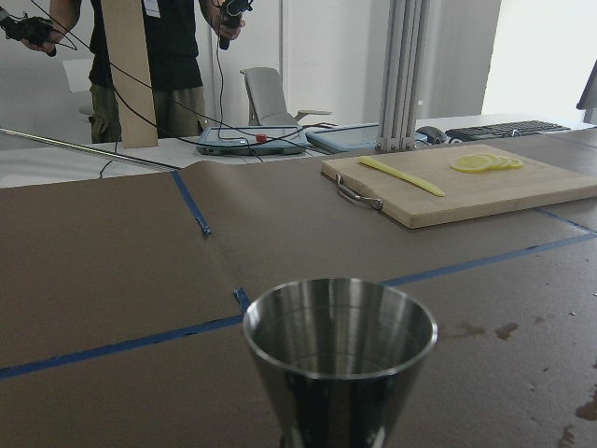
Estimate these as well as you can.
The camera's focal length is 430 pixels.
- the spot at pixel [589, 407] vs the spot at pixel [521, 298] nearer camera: The spot at pixel [589, 407].
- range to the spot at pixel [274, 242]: 45.4 centimetres.
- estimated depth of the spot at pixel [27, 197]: 56.4 centimetres.
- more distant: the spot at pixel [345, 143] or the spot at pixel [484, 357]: The spot at pixel [345, 143].
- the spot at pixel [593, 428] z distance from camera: 24.3 centimetres.
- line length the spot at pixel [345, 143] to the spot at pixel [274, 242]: 75.7 centimetres.
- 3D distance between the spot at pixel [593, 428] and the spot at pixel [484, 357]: 7.1 centimetres.
